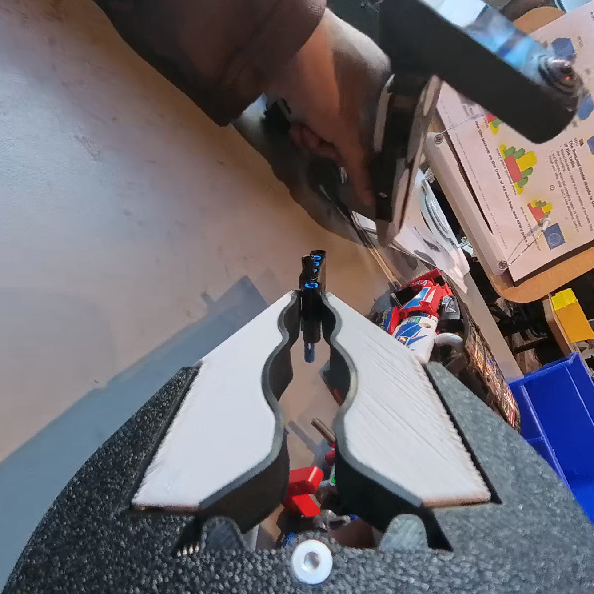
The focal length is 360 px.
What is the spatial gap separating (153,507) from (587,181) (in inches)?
25.11

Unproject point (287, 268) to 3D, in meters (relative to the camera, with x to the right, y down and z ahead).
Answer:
(-0.005, -0.017, 0.234)

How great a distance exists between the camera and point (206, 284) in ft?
0.578

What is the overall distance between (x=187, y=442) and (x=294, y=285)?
164mm

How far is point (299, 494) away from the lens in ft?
0.481

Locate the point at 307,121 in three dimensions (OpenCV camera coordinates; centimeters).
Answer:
(0.9, -11.7, 25.9)

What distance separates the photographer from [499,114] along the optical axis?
0.210 meters

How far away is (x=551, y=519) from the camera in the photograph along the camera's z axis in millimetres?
55

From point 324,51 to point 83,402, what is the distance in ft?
0.758

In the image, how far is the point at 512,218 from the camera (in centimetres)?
49.7

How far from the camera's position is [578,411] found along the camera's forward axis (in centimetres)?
54.8

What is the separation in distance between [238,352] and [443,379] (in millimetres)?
56

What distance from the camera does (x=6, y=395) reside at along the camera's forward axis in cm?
10.2

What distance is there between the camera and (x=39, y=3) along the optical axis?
182 millimetres

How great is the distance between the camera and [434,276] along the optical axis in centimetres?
32.3

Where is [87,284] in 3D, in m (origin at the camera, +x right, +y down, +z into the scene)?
(-0.075, -0.003, 0.135)

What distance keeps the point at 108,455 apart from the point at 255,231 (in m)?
0.172
